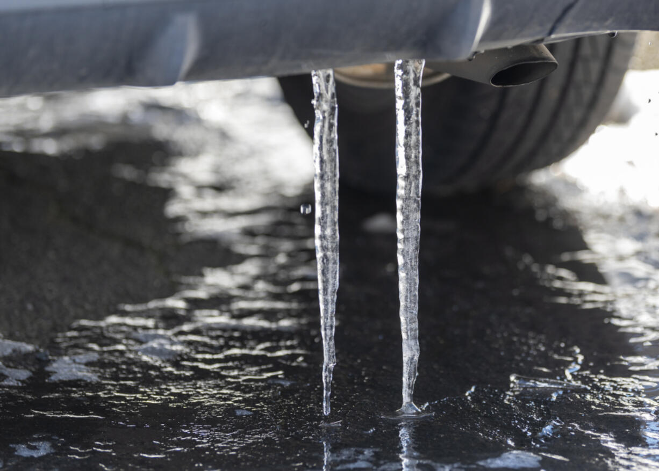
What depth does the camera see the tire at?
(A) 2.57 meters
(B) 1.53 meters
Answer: B
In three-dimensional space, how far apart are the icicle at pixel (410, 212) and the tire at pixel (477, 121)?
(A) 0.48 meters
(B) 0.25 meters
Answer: A
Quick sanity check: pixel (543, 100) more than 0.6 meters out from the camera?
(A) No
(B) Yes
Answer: B
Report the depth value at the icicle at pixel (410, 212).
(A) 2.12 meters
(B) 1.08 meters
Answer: B
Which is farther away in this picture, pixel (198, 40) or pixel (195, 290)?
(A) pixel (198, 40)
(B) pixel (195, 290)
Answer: B
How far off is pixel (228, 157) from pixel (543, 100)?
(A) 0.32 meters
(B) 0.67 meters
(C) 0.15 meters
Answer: B
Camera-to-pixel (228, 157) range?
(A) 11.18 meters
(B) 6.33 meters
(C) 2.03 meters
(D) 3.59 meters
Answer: C
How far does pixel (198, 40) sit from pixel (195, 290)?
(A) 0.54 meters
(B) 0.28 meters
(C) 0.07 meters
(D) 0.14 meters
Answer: A
